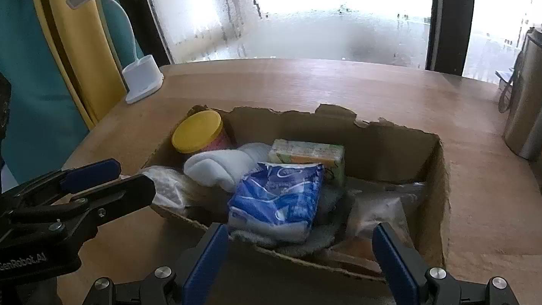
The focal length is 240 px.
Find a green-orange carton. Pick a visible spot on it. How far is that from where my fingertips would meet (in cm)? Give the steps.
Where the fingertips would meet: at (302, 226), depth ≈ 12.9 cm
Green-orange carton: at (309, 153), depth ≈ 19.7 cm
Ahead = object depth - fingertip depth = 19.7 - 12.9 = 6.8 cm
Right of the fingertips ≈ 0.7 cm
Down from the fingertips ≈ -4.3 cm
Total distance = sqrt(ahead^2 + right^2 + down^2) = sqrt(6.8^2 + 0.7^2 + (-4.3)^2) = 8.1 cm
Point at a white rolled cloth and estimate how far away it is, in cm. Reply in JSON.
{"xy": [223, 165], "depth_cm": 17.9}
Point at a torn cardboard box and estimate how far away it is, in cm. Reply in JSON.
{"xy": [399, 150], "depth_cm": 18.9}
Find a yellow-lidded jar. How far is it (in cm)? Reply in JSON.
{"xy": [197, 137], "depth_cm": 20.7}
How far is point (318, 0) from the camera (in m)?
0.402
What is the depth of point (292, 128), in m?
0.216
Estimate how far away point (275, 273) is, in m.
0.180
